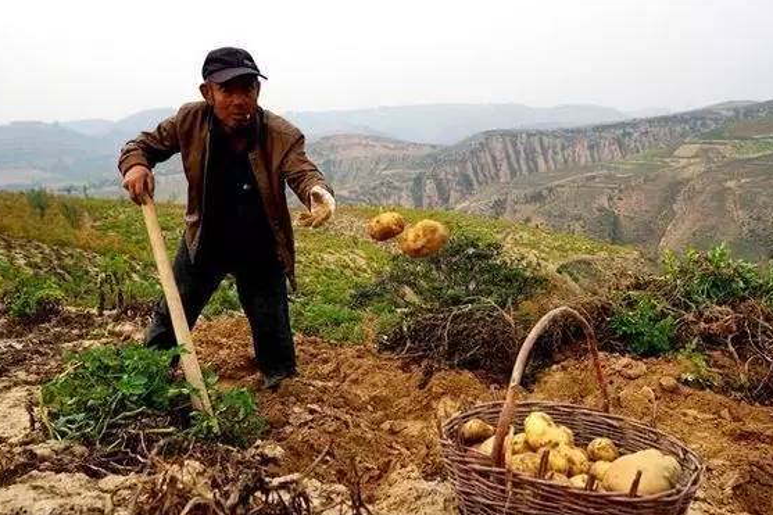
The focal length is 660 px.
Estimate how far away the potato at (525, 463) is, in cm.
252.9
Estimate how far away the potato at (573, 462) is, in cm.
259.2
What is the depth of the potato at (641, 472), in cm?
242.2
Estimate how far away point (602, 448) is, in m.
2.76
